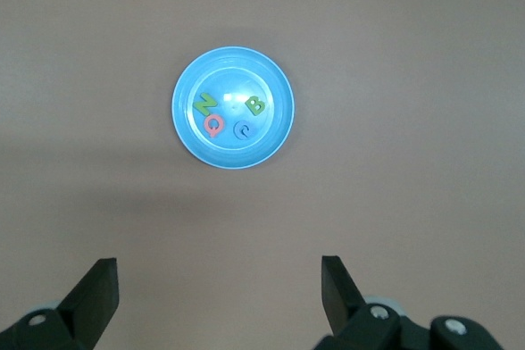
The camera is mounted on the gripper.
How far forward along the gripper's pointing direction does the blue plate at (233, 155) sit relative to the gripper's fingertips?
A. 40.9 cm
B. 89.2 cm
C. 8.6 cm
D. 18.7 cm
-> A
